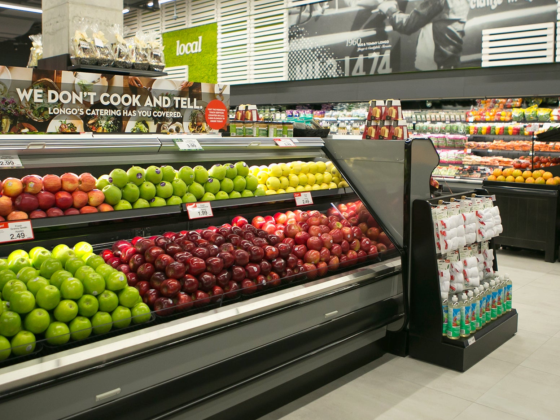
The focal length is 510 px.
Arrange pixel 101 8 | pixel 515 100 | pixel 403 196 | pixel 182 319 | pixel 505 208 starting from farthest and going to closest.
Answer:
pixel 515 100 > pixel 505 208 > pixel 101 8 > pixel 403 196 > pixel 182 319

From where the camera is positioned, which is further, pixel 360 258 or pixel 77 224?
pixel 360 258

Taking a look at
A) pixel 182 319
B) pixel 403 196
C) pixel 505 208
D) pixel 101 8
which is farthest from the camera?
pixel 505 208

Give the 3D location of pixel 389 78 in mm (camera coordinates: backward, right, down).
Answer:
(-9017, 1962, -2343)

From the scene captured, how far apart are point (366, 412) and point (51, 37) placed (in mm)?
4626

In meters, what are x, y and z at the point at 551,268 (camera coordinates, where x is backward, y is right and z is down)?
(-5.91, 3.17, 0.69)

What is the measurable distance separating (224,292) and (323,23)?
28.6ft

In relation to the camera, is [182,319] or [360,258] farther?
[360,258]

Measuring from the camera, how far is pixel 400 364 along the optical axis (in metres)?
3.35

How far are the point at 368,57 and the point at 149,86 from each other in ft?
22.3

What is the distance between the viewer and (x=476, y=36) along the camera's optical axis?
805cm

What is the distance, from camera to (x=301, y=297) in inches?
108

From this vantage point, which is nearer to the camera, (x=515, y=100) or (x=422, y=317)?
(x=422, y=317)

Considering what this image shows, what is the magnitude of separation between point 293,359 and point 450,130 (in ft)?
22.6

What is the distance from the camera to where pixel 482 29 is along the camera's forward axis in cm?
796

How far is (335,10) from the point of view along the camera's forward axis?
9952 millimetres

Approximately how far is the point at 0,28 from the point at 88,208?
17236 mm

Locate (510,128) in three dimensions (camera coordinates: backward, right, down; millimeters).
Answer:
(-7912, 3613, -1284)

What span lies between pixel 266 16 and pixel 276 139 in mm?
8434

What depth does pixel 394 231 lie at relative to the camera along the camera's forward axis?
352cm

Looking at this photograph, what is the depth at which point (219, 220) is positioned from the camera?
3.31 m

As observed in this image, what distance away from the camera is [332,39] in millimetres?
9923

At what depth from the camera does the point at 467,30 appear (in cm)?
815
